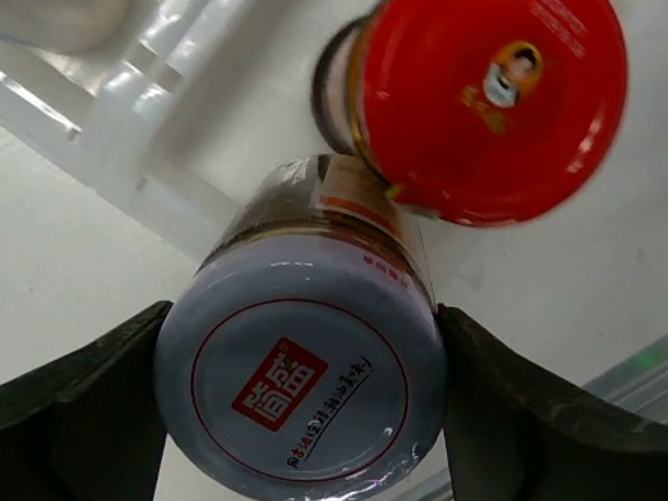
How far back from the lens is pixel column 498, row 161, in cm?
14.3 centimeters
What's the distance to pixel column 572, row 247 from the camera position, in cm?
29.9 centimeters
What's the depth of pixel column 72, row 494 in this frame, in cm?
8.6 centimeters
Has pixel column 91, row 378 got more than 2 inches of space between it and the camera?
yep
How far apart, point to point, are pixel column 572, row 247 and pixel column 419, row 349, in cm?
21.5 centimeters
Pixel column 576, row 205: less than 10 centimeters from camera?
nope
